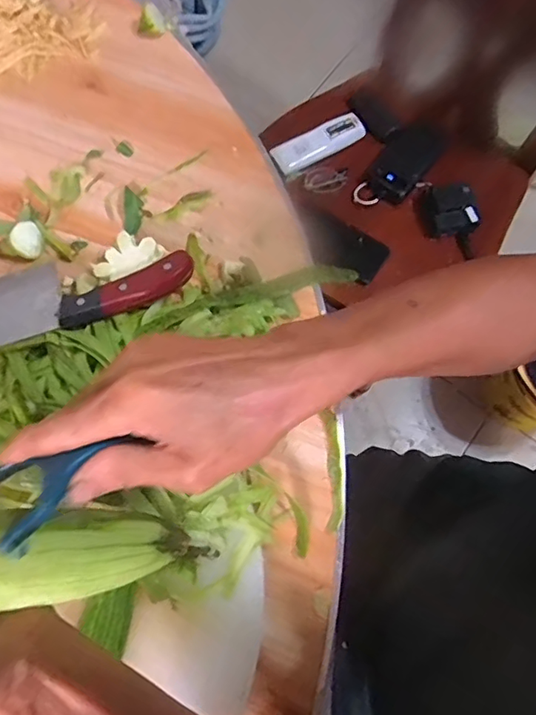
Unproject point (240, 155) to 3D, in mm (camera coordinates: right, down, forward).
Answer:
(-26, -194, 524)

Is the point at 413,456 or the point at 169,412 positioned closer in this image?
the point at 169,412

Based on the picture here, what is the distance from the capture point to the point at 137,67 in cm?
55.6

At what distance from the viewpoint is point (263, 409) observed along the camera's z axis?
27.7 centimetres

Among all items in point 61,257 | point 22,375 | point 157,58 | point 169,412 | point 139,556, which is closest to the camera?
point 169,412

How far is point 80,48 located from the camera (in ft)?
1.82

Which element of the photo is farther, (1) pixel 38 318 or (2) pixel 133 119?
(2) pixel 133 119

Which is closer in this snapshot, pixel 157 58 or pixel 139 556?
pixel 139 556

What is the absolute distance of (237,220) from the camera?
51.3 cm

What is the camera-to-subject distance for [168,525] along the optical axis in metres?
0.33

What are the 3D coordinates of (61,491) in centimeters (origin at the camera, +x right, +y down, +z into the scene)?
(-9.9, 6.5, 26.2)

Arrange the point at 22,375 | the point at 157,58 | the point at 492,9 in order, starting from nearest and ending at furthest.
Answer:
the point at 22,375 → the point at 157,58 → the point at 492,9

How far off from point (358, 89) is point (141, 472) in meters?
0.86

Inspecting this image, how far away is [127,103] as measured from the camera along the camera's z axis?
548 mm

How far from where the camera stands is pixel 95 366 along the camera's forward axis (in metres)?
0.41

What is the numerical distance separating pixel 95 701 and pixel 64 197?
0.41 meters

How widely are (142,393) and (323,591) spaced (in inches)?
10.13

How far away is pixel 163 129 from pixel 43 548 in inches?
16.50

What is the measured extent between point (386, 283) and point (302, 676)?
1.770 ft

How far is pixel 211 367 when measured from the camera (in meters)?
0.27

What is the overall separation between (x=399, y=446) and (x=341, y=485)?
728mm

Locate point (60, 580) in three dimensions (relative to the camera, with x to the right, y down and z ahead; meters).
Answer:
(-0.105, 0.112, 0.275)

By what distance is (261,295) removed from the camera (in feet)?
1.53
